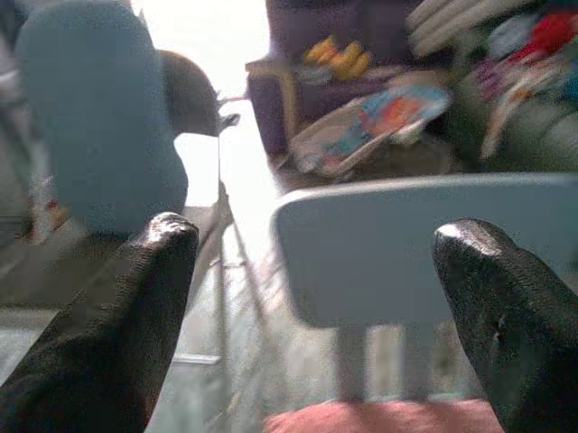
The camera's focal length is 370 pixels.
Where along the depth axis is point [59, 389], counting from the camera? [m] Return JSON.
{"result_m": 0.119}

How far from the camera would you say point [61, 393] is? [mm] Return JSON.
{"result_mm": 119}

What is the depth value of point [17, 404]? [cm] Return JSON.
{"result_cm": 11.5}

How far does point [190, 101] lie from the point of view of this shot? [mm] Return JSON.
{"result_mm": 734}

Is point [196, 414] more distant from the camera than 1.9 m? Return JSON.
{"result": false}

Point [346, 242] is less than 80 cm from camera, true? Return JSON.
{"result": true}

